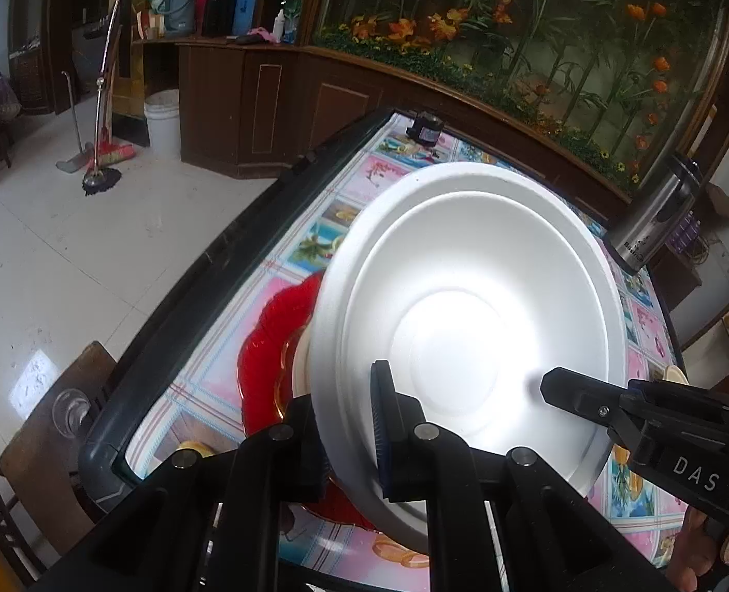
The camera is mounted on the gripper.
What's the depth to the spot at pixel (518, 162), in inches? 47.9 inches or so.
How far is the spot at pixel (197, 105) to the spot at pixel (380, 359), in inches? Around 66.6 inches.
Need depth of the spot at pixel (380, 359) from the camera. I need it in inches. Maybe 5.1 inches.
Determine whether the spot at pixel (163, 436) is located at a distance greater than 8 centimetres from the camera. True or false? true
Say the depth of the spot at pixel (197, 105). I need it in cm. 123.2 centimetres, roughly.
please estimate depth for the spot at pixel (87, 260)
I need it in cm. Roughly 99.3 centimetres.
